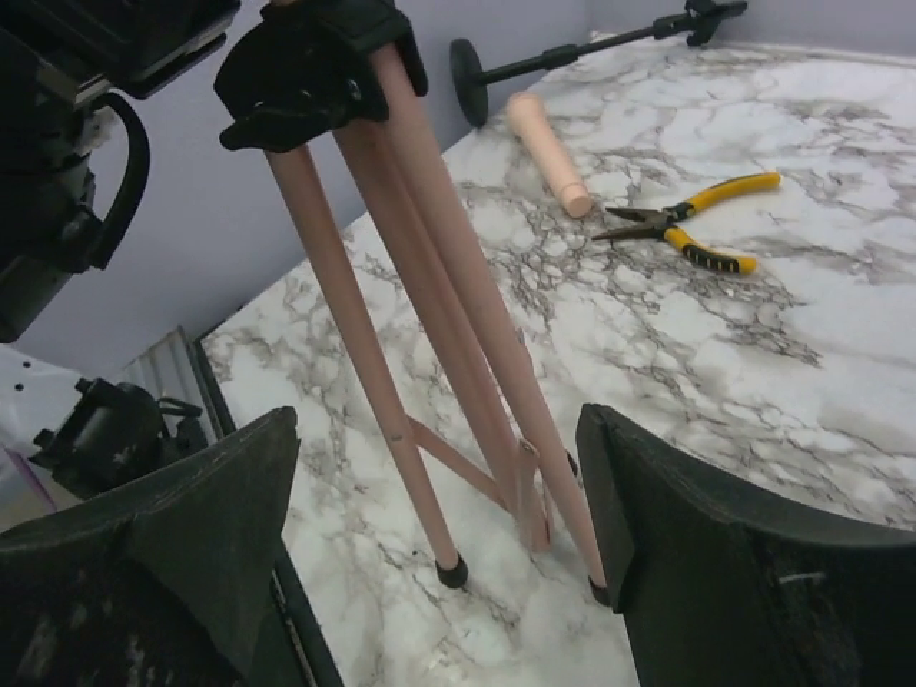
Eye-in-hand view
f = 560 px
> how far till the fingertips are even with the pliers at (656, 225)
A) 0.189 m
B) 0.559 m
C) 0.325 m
C)
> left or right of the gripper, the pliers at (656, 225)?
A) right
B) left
A)
